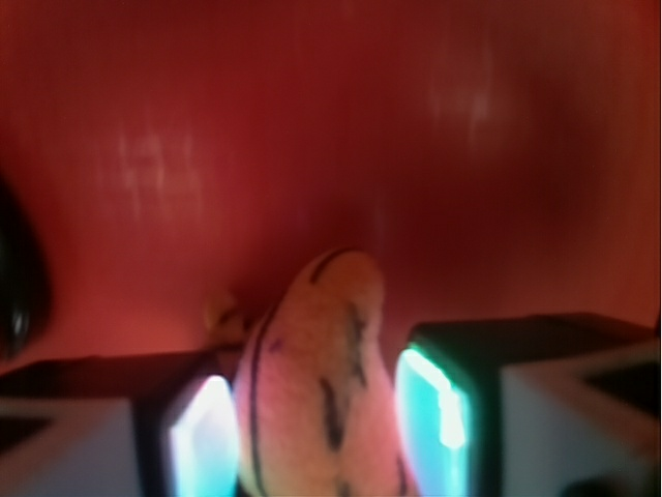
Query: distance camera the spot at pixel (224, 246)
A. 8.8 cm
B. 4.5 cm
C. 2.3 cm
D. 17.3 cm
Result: A
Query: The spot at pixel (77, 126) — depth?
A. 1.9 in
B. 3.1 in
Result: B
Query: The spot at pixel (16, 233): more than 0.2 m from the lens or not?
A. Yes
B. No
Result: B
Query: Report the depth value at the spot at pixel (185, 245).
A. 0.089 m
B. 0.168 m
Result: A
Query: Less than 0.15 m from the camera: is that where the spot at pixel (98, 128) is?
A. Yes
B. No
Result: A
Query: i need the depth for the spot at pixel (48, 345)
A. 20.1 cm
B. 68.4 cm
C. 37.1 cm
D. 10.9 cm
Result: D
